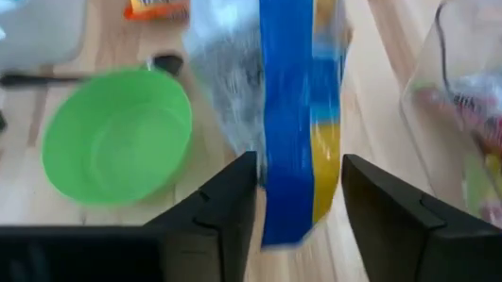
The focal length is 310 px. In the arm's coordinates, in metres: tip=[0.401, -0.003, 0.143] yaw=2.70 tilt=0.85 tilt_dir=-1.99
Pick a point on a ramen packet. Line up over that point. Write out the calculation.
Ramen packet: at (267, 37)
Spot straight below the gripper: (302, 164)
Gap right in the picture: about -0.011 m
Gap up in the picture: about 0.025 m
Picture right, in the arm's axes = (cos(yaw), sin(yaw)) = (cos(2.70), sin(2.70)) = (-0.904, 0.427)
Picture up, in the arm's axes = (-sin(yaw), cos(yaw)) = (-0.427, -0.904)
Move = gap right * picture right + gap up * picture up = -0.011 * (-0.904, 0.427) + 0.025 * (-0.427, -0.904) = (-0.001, -0.027) m
New position = tip + move = (0.401, -0.003) + (-0.001, -0.027) = (0.400, -0.030) m
Length of the move = sqrt((-0.001)^2 + (-0.027)^2) = 0.027 m
Lined up before the move (within 0.02 m)? 0.027 >= 0.02, so no
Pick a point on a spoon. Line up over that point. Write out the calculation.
Spoon: at (168, 61)
Spot straight below the gripper: (302, 164)
Gap right in the picture: about -0.114 m
Gap up in the picture: about 0.145 m
Picture right, in the arm's axes = (cos(yaw), sin(yaw)) = (cos(2.70), sin(2.70)) = (-0.904, 0.427)
Picture up, in the arm's axes = (-sin(yaw), cos(yaw)) = (-0.427, -0.904)
Move = gap right * picture right + gap up * picture up = -0.114 * (-0.904, 0.427) + 0.145 * (-0.427, -0.904) = (0.041, -0.180) m
New position = tip + move = (0.401, -0.003) + (0.041, -0.180) = (0.442, -0.183) m
Length of the move = sqrt(0.041^2 + (-0.180)^2) = 0.185 m
Lined up before the move (within 0.02 m)? 0.185 >= 0.02, so no
